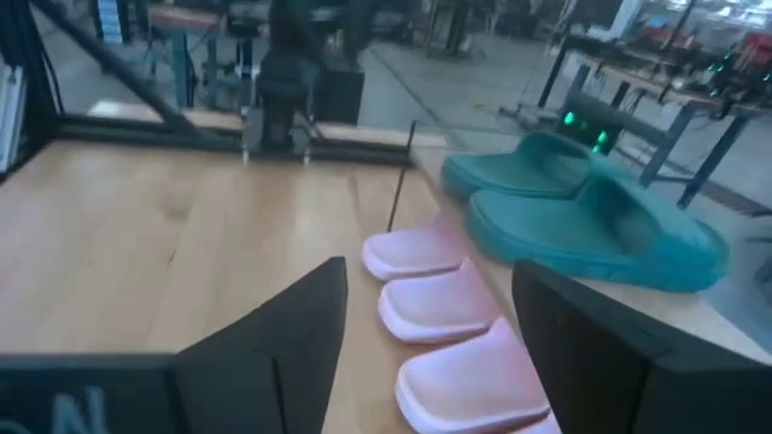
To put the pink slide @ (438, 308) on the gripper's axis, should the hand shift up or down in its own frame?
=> down
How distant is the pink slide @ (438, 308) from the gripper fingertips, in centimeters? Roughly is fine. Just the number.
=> 36
